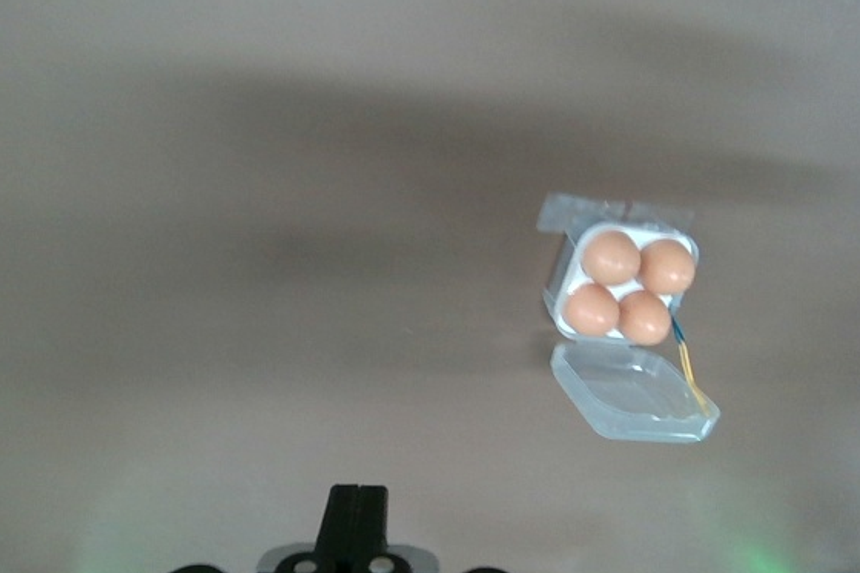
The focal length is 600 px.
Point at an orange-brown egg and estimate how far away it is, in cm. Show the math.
Location: (644, 315)
Endpoints: (645, 291), (645, 344)
Span in the image = 344 - 291 = 53 px
Real span ≈ 4.3 cm
Distance from the camera = focal length · real span / span in the image = 600 · 4.3 / 53 = 48.7 cm
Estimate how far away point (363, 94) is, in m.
0.402
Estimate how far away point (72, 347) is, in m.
0.460
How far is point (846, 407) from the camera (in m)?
0.622
